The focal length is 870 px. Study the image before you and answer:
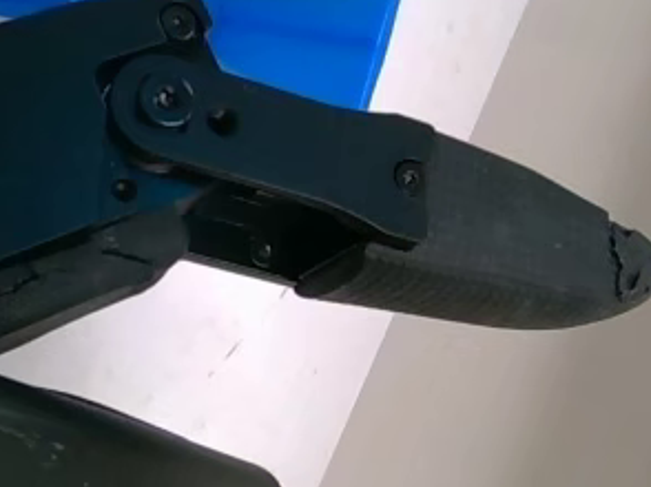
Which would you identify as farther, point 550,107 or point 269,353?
point 550,107

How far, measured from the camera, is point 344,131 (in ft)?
0.32

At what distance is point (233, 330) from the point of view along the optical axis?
0.41 m

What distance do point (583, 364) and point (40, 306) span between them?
2.451ft

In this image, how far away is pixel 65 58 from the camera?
8.4cm

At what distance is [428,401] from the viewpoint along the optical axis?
0.79m

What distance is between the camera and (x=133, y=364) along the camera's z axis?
350mm

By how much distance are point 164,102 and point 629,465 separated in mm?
739

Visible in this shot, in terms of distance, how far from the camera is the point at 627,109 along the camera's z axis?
0.90 m

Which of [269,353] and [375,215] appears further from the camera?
[269,353]

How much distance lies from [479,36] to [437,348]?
0.30 metres

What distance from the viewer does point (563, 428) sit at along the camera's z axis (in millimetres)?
764

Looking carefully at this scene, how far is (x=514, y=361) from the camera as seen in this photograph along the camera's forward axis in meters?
0.79

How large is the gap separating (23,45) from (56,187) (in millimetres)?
14

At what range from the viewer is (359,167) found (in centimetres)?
9.7

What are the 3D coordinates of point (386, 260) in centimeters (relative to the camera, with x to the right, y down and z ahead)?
(0.7, 0.2, 9.9)

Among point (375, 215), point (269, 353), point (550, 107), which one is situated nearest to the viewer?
point (375, 215)

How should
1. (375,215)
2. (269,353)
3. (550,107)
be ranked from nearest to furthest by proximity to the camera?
(375,215), (269,353), (550,107)

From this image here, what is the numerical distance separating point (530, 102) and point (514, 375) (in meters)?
0.30

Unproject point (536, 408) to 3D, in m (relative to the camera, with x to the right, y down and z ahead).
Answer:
(0.180, 0.142, 0.773)

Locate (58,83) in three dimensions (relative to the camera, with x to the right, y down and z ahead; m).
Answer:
(-0.026, -0.016, 0.083)

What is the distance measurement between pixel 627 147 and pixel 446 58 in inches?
14.72
